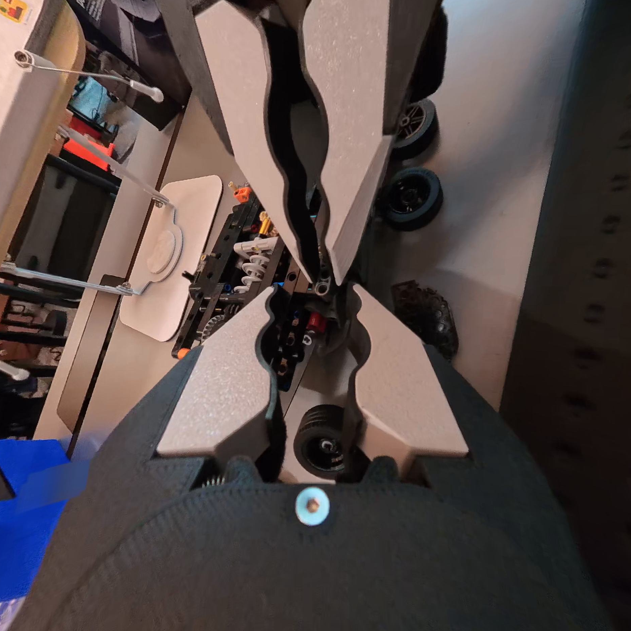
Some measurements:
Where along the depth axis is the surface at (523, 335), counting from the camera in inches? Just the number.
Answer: 6
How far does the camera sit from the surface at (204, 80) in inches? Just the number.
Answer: 4
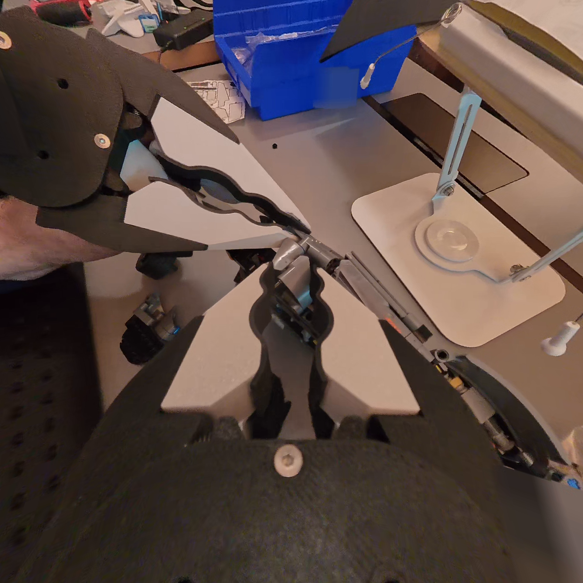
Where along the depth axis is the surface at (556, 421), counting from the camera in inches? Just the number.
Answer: 9
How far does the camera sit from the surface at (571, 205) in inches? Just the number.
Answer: 13
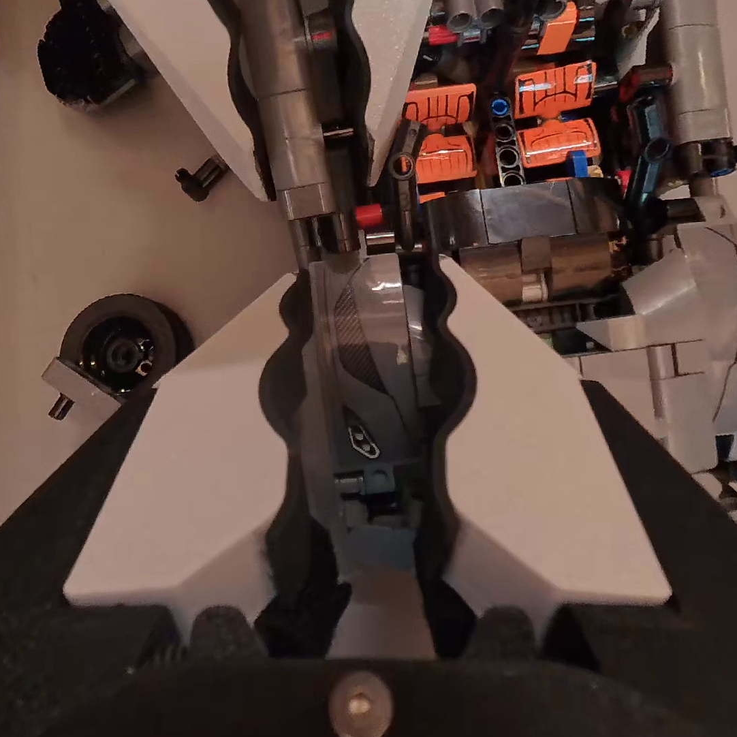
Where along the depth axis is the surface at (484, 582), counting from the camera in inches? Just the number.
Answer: 3
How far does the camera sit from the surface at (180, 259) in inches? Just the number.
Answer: 8
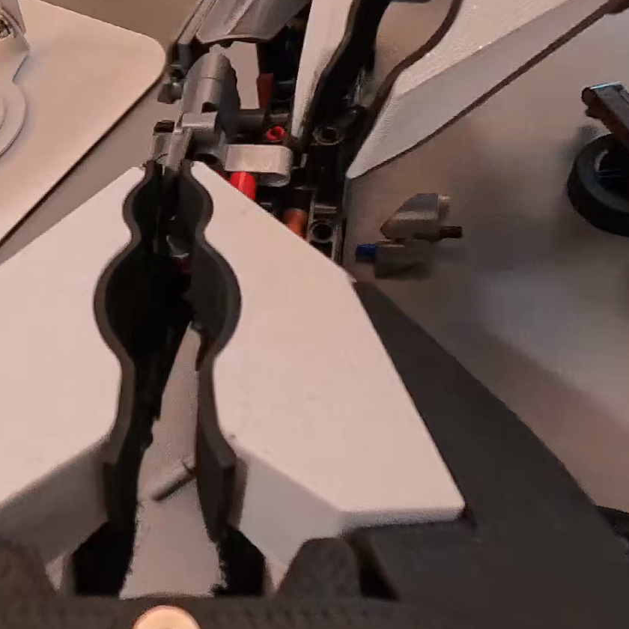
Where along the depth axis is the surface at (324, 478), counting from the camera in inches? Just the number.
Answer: 3
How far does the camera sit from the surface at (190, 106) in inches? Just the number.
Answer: 5
